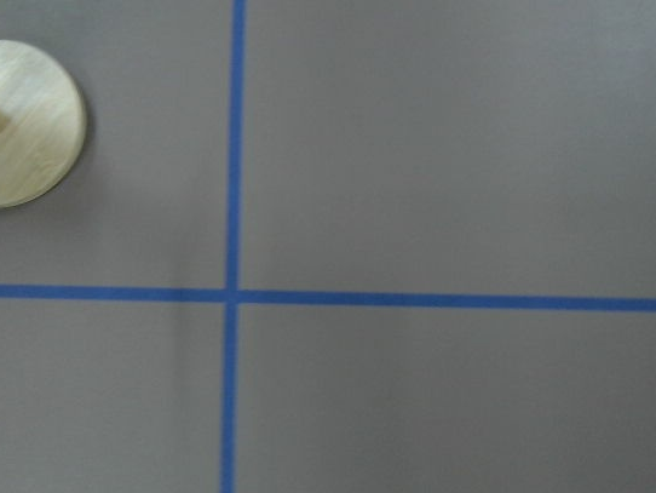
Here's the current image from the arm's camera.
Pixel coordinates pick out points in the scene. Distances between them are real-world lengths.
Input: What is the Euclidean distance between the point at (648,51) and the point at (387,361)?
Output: About 0.311 metres, straight-line.
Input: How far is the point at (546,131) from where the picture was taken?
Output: It's roughly 0.424 metres from the lens.
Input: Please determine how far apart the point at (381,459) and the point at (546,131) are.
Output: 0.271 metres
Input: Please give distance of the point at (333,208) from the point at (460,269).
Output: Just about 0.104 metres.
